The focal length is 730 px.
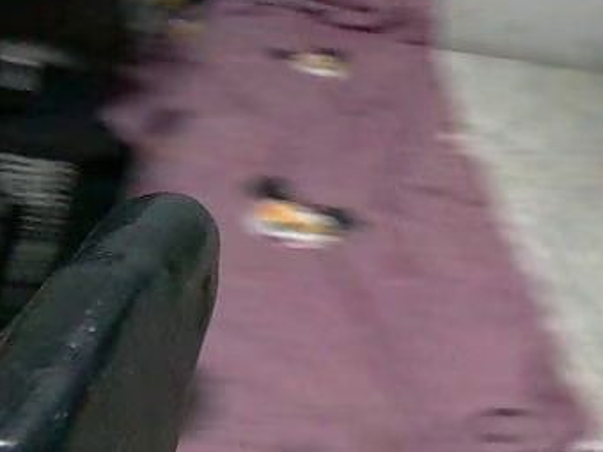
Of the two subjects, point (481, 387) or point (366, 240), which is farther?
point (366, 240)

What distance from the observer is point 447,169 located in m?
0.953

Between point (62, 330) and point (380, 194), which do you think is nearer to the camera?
point (62, 330)

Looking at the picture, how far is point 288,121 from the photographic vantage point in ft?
3.261

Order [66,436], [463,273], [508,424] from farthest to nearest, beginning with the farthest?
[463,273], [508,424], [66,436]

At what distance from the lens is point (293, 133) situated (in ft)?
3.182

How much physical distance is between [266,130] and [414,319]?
15.05 inches

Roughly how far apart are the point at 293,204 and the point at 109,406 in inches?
30.54

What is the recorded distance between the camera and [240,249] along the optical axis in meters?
0.763

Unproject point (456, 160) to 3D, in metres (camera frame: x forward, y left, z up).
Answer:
(0.976, -0.214, 0.090)

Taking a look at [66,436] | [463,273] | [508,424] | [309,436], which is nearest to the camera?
[66,436]

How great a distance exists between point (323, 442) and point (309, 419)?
7.4 centimetres

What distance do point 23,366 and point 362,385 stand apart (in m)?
0.562

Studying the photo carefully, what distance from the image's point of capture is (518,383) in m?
0.616

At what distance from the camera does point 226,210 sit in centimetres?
82.1

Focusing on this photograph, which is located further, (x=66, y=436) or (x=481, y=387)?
(x=481, y=387)

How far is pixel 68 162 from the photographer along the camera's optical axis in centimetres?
107.8

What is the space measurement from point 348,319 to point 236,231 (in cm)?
17.8

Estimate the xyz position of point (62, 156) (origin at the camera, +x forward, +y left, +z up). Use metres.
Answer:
(1.079, 0.336, 0.099)

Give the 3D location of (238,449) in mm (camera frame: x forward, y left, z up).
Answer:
(518, 43, -156)

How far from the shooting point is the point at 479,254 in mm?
794

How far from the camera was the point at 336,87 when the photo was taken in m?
1.119

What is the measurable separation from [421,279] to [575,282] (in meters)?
0.206
